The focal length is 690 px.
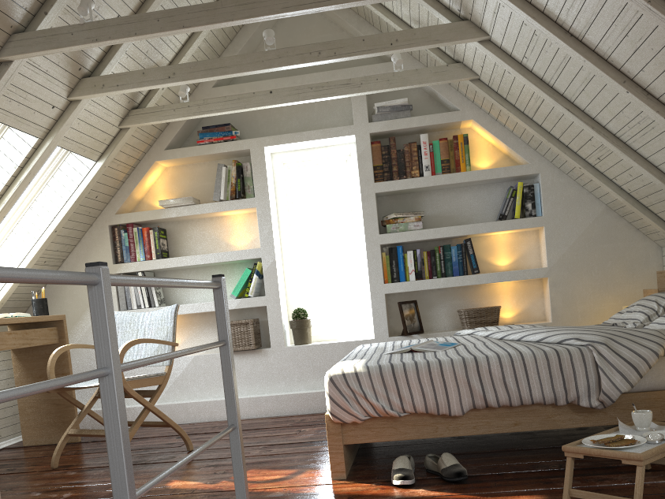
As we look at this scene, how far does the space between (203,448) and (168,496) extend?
116 centimetres

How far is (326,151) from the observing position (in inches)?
191

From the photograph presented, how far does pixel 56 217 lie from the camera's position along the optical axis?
433 centimetres

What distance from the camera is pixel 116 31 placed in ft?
9.87

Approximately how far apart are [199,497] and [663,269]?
3.20 meters

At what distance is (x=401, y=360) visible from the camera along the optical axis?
2.75m

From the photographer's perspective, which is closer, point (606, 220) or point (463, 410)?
point (463, 410)

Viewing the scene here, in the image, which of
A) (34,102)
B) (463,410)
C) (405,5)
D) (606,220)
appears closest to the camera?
(463,410)

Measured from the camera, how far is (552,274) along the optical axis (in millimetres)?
4404

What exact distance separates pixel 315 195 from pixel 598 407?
2875mm

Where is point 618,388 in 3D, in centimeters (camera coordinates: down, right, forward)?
(50, 103, 245)

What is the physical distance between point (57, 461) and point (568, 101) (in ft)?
10.2

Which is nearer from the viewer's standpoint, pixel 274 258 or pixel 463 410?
pixel 463 410

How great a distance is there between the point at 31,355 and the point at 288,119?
2.28 metres

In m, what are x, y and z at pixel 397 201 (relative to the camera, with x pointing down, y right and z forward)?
(-0.32, 0.44, 4.76)

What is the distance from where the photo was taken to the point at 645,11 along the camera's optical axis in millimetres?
2251

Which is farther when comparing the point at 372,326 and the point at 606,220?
the point at 372,326

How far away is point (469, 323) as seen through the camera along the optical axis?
444cm

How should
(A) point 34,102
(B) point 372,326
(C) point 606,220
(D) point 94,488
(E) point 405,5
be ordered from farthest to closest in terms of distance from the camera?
(B) point 372,326, (C) point 606,220, (E) point 405,5, (A) point 34,102, (D) point 94,488

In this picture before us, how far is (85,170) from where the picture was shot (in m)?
4.32

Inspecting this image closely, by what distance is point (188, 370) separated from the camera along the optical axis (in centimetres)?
466

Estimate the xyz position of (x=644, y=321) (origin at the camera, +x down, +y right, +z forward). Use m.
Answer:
(0.34, 1.48, 3.27)

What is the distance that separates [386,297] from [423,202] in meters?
0.69
